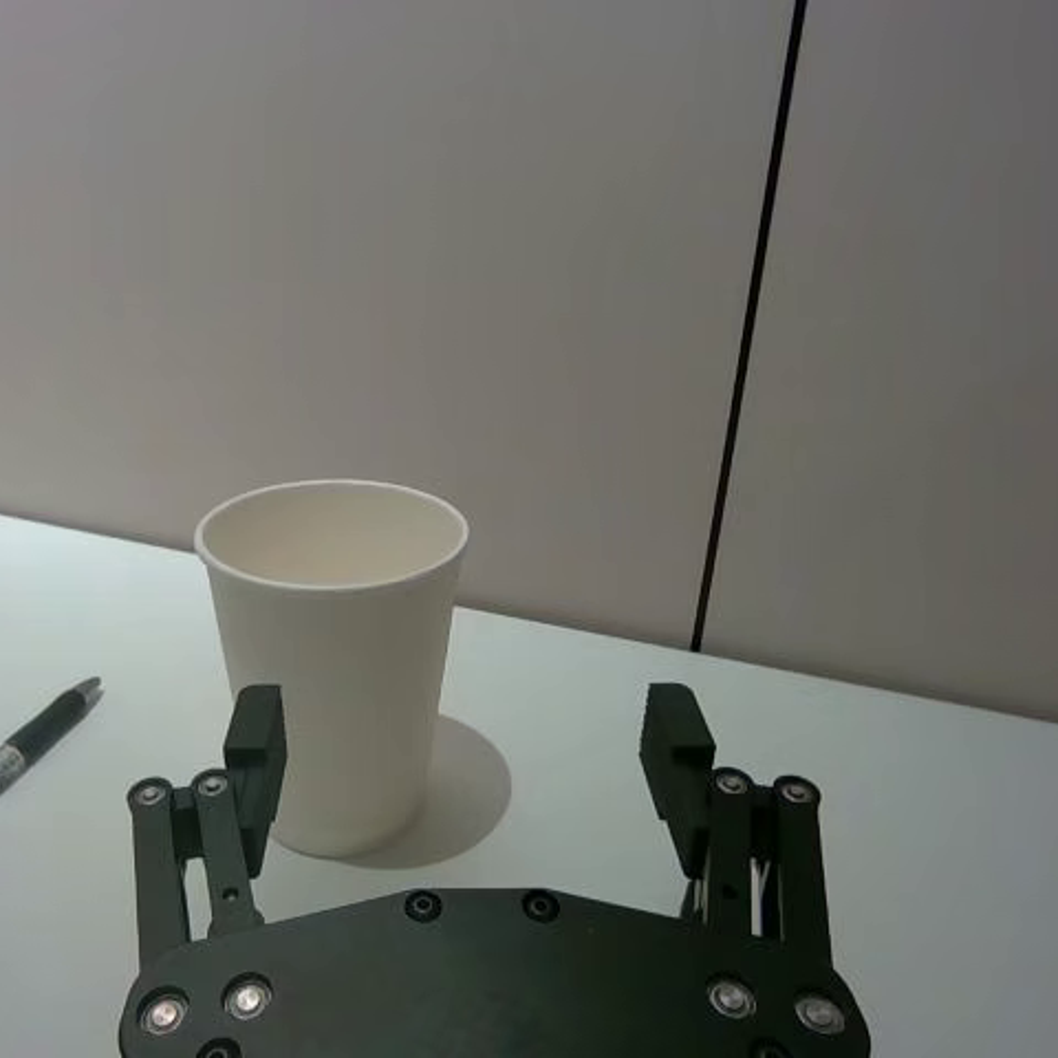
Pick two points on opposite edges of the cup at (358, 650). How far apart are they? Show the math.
Actual size ≈ 12.5 cm
Edge pixels: (317, 482), (402, 826)
Size in pixels = √((402 - 317)² + (826 - 482)²) = 354 px
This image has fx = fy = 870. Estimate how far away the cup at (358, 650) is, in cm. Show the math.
Depth = focal length · actual size / size in pixels = 870 · 12.5 / 354 = 30.7 cm
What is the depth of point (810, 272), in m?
0.347
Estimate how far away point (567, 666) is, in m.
0.414
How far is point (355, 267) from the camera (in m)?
0.418
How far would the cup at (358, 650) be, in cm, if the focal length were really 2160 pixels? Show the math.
Depth = focal length · actual size / size in pixels = 2160 · 12.5 / 354 = 76.3 cm
